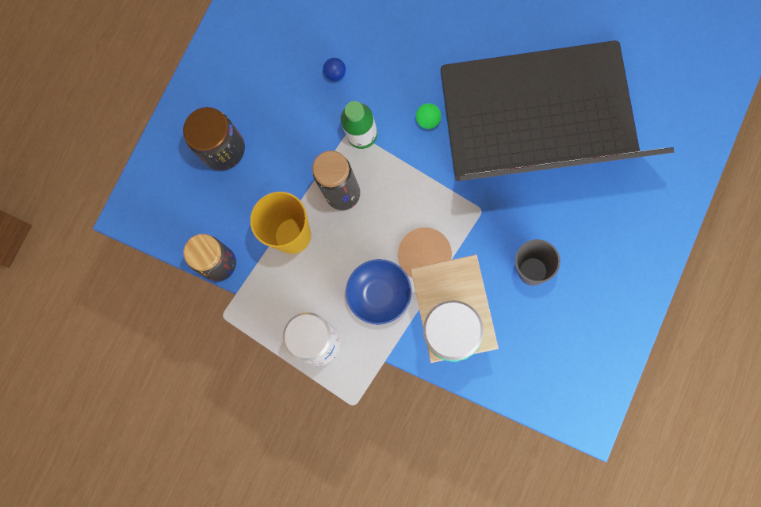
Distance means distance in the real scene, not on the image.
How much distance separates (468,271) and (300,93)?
0.471 m

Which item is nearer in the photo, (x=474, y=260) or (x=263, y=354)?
(x=474, y=260)

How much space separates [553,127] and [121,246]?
1.268 metres

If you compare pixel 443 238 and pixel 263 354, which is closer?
pixel 443 238

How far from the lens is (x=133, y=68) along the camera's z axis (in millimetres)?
2290

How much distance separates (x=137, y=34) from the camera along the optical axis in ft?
7.580

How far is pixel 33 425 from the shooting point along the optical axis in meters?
2.109

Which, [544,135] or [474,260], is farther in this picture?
[544,135]

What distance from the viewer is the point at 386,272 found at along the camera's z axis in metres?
1.369

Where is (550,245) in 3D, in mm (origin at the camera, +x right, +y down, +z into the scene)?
(261, -12, 1276)

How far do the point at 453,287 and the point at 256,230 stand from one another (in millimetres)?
326

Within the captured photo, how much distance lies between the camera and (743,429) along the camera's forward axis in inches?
76.68

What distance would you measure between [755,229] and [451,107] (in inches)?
40.60

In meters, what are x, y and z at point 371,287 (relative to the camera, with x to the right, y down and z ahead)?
(-0.015, 0.057, 1.371)

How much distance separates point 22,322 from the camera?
2.168 meters

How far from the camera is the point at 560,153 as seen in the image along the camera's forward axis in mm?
1380

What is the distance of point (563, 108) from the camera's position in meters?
1.395
